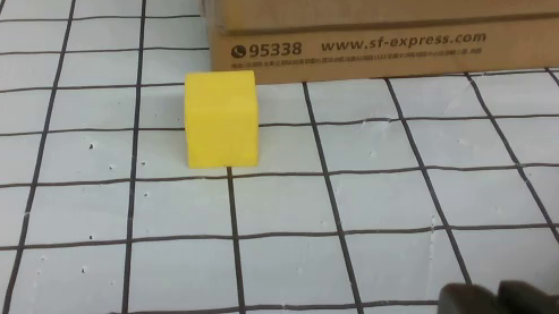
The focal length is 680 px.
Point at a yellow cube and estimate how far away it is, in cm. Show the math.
Position in the image: (222, 117)
Endpoints: (221, 71), (221, 167)
Apparent size = 167 − 71 = 96 px
Actual size ≈ 5.2 cm
Depth = focal length × actual size ÷ apparent size = 680 × 5.2 ÷ 96 = 36.8 cm
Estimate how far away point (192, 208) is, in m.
0.349
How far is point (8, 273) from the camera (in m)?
0.320
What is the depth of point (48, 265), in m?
0.323
